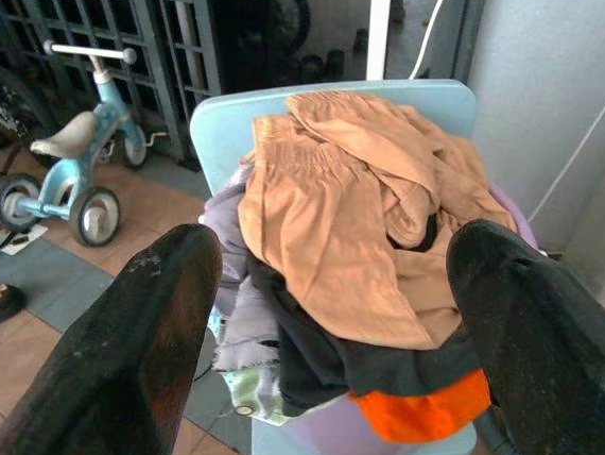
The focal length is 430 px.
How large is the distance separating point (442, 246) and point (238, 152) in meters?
0.29

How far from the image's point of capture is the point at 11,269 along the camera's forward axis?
3.627 ft

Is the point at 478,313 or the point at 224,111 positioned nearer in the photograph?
the point at 478,313

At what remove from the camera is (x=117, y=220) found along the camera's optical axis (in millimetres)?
1169

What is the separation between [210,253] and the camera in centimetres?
9.8

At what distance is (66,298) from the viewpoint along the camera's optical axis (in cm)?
104.8

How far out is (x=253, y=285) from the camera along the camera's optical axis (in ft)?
1.01

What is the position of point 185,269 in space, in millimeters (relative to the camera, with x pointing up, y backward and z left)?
(-8, -79, 21)

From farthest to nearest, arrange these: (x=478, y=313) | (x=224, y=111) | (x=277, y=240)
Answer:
(x=224, y=111) → (x=277, y=240) → (x=478, y=313)

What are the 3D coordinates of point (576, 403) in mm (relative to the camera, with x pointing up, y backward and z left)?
(-25, -60, -39)

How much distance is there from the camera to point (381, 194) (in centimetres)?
37.1

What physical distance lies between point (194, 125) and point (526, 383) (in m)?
0.50

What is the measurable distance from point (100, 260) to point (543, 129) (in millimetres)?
1103

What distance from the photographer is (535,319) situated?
0.07 meters

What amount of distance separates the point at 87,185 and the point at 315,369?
1.07m

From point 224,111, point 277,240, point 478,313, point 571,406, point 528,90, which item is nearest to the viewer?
point 571,406

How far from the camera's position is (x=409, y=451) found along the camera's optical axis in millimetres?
511

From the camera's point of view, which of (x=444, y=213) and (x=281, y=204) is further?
(x=444, y=213)

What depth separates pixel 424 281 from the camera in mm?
332

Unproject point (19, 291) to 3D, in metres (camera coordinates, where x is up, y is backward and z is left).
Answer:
(-0.154, -1.038, 0.678)

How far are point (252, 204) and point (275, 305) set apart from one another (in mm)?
90

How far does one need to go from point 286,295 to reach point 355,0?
941 millimetres

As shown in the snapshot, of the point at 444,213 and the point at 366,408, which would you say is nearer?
the point at 366,408
